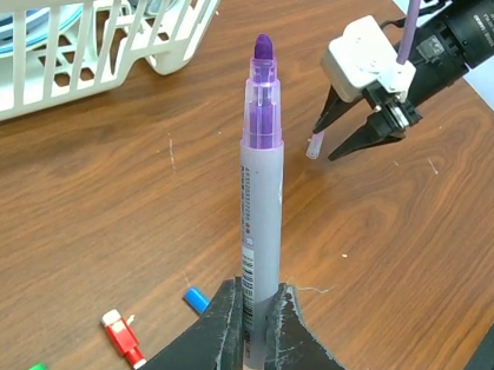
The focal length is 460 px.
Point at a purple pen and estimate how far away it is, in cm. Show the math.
Location: (262, 151)
Opposite edges: (242, 206), (281, 206)
Size in the image = 281 - 242 = 39 px
Real size ≈ 1.0 cm
Distance from the camera = focal length × real size / size in the image = 460 × 1.0 / 39 = 11.8 cm
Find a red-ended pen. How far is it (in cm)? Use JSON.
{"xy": [120, 334], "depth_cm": 32.1}
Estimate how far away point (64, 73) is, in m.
0.404
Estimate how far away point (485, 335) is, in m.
0.491
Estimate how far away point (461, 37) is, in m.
0.365
